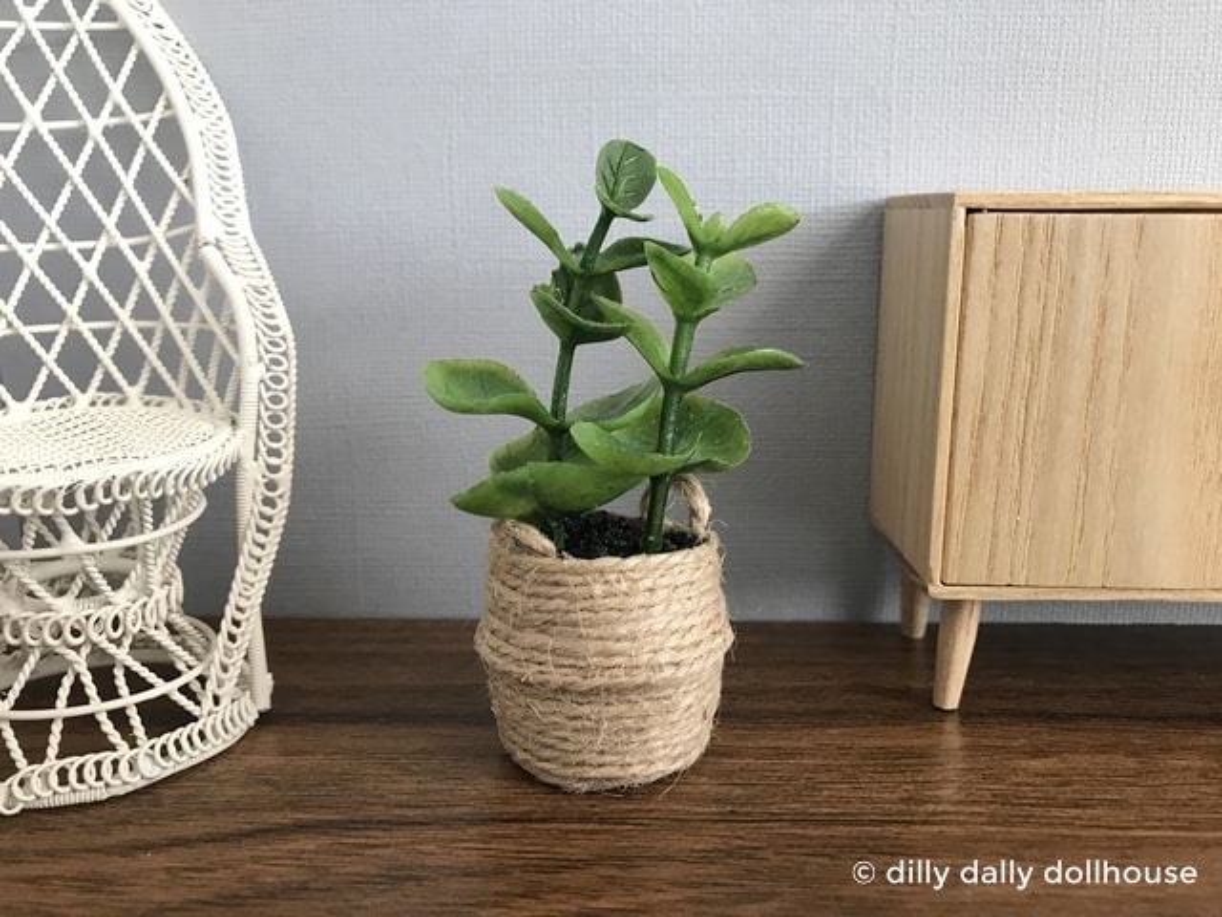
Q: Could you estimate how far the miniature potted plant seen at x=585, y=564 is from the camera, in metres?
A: 0.142 m
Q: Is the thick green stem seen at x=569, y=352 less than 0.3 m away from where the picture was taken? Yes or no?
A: yes
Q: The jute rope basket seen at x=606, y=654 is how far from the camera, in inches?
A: 5.6 in
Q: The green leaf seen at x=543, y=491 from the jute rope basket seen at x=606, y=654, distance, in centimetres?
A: 1.5 cm
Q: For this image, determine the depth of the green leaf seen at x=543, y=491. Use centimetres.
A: 14.1 cm
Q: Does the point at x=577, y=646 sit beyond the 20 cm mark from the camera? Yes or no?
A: no
